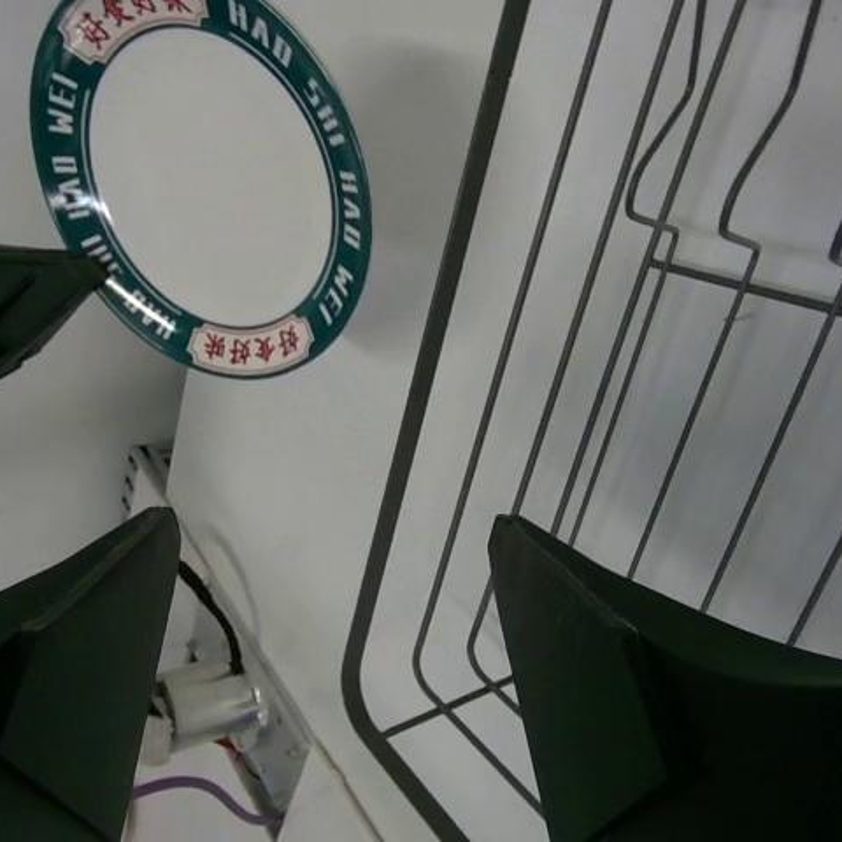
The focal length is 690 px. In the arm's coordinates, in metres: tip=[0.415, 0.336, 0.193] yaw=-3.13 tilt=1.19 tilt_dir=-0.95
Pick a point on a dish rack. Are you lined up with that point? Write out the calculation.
Dish rack: pixel (702, 446)
Going straight down, the gripper lands at: (750, 487)
Offset right in the picture ~ -0.019 m
Offset up in the picture ~ 0.015 m
Picture right, in the arm's axes = (cos(yaw), sin(yaw)) = (cos(-3.13), sin(-3.13)) = (-1.000, -0.012)
Picture up, in the arm's axes = (-sin(yaw), cos(yaw)) = (0.012, -1.000)
Move = offset right * picture right + offset up * picture up = -0.019 * (-1.000, -0.012) + 0.015 * (0.012, -1.000) = (0.019, -0.015) m
Target = tip + move = (0.415, 0.336) + (0.019, -0.015) = (0.434, 0.321) m
Distance to move = sqrt(0.019**2 + (-0.015)**2) = 0.024 m
Lined up (within 0.02 m)? 0.024 >= 0.02, so no
